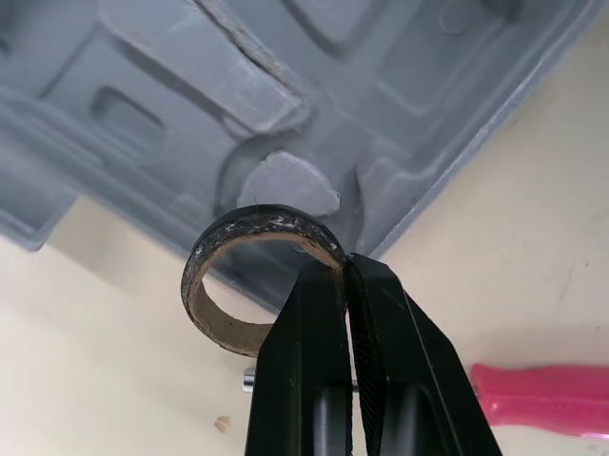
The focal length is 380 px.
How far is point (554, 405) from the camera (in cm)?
13.5
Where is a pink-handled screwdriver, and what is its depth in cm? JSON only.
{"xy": [542, 400], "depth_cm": 13.6}
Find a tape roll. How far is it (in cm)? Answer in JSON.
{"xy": [211, 321], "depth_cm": 9.8}
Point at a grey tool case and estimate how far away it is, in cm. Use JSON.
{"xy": [401, 115], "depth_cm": 10.6}
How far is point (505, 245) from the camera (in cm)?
12.4
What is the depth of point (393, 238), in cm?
11.8
